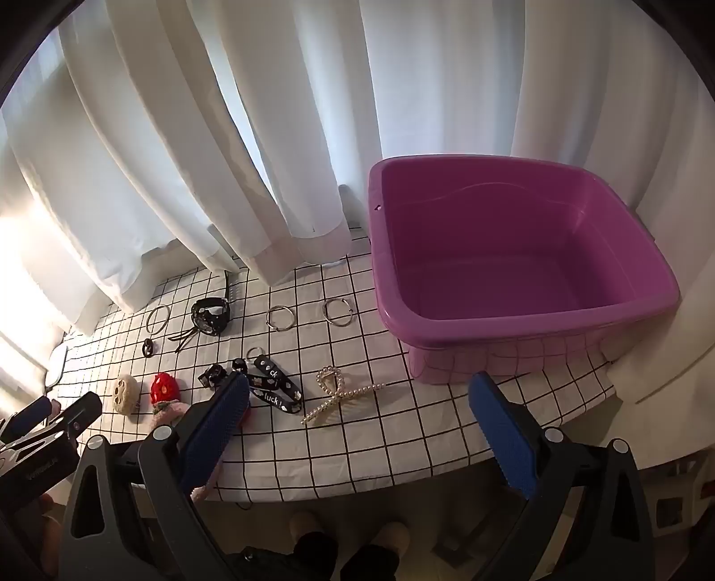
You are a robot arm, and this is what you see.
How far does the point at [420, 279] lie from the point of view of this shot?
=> 43.4 centimetres
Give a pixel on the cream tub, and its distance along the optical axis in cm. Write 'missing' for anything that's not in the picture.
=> missing
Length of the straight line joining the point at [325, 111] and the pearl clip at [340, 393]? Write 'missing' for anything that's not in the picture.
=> 39.3 centimetres
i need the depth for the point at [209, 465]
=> 7.1 centimetres
